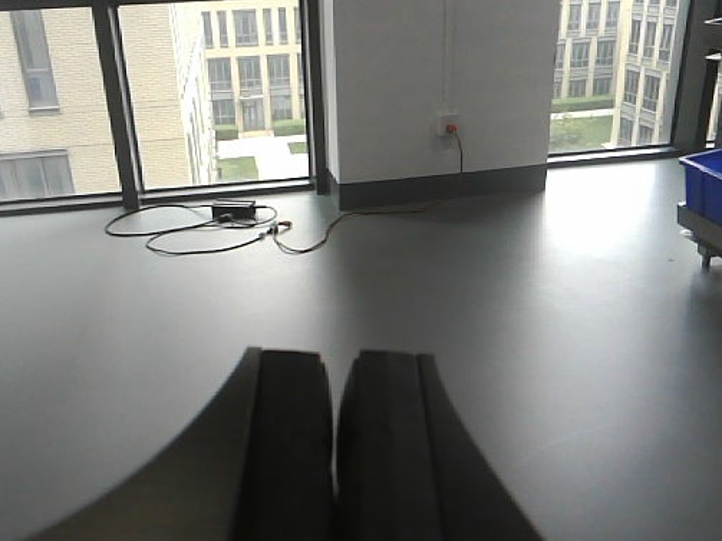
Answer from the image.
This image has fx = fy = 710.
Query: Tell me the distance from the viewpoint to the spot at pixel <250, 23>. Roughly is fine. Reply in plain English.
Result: Relative to the camera, the spot at pixel <250, 23> sits at a depth of 284cm.
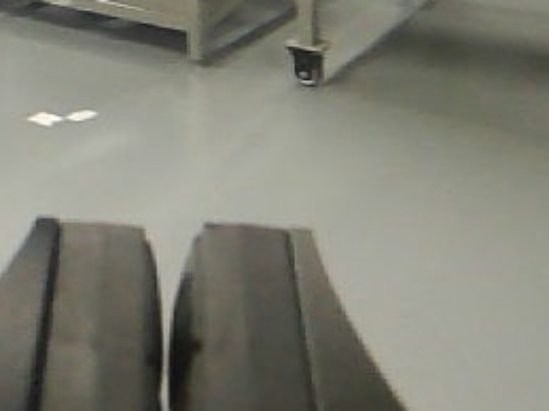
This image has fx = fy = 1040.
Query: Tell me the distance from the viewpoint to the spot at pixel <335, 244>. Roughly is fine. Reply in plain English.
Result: Relative to the camera, the spot at pixel <335, 244> sits at a depth of 180cm.
